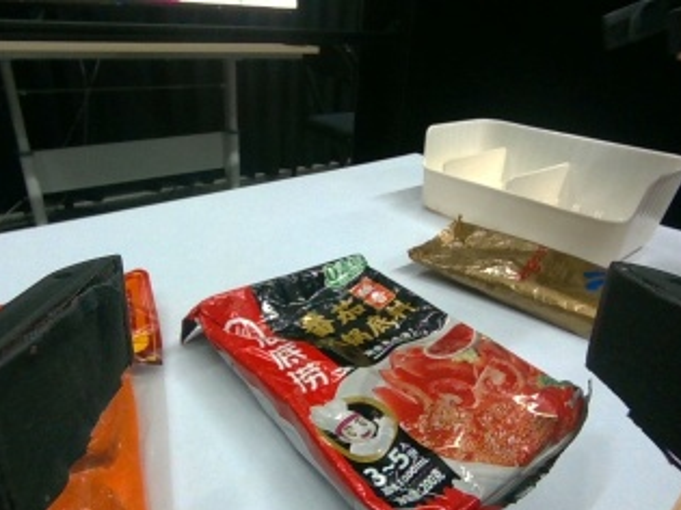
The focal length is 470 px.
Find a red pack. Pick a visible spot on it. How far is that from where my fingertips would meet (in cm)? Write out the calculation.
Where the fingertips would meet: pixel (356, 291), depth ≈ 11.4 cm
Red pack: pixel (424, 418), depth ≈ 21.5 cm
Ahead = object depth - fingertip depth = 21.5 - 11.4 = 10.1 cm
Right of the fingertips ≈ 4.0 cm
Down from the fingertips ≈ 6.5 cm
Total distance = √(ahead² + right² + down²) = √(10.1² + 4.0² + 6.5²) = 12.7 cm
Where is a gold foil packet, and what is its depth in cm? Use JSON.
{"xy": [539, 279], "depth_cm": 36.6}
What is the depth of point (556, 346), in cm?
32.6
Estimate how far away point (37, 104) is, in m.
1.756
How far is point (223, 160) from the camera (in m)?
1.986
